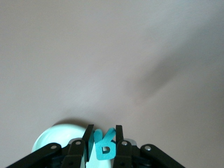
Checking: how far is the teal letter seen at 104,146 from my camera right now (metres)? 0.15 m
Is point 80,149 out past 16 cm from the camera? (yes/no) No
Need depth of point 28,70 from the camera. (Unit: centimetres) 33 cm
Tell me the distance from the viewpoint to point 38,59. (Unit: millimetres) 321 mm
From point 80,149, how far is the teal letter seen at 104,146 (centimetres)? 5 cm
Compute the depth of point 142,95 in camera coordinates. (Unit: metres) 0.30 m
